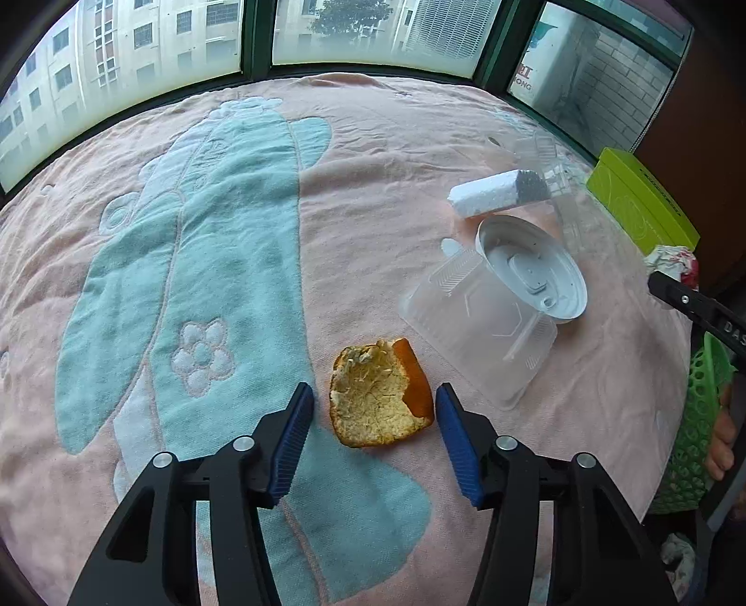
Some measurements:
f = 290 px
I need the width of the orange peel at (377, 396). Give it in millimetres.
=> About 43 millimetres across.
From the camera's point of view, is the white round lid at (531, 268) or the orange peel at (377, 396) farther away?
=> The white round lid, it's more distant.
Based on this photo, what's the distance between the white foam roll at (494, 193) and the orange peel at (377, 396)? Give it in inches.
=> That's roughly 5.7 inches.
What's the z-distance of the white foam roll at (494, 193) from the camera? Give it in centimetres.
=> 16.2 centimetres or so.
